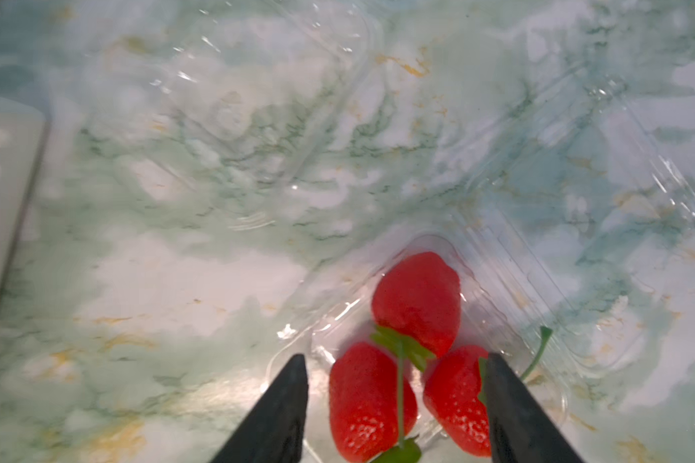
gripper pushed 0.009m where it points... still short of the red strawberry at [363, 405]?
Yep
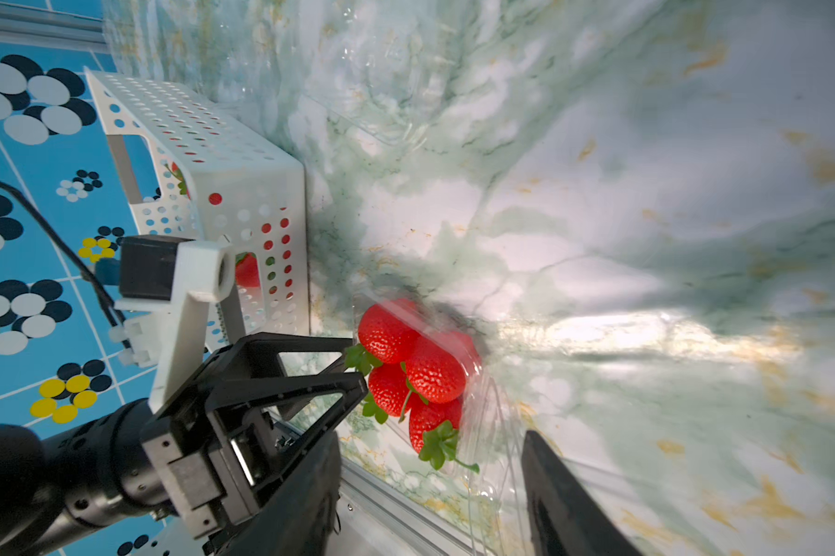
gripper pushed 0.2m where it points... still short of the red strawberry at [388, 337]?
Nope
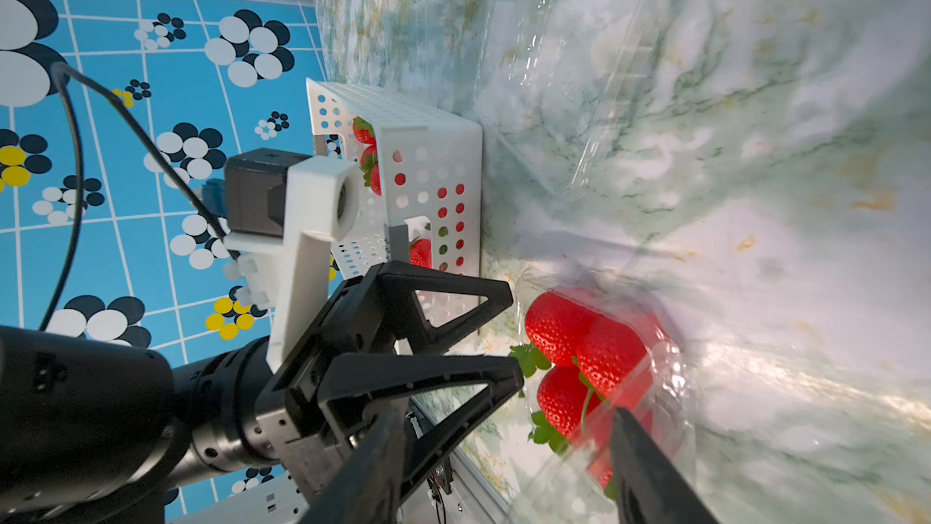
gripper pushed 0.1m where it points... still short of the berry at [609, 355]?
Nope
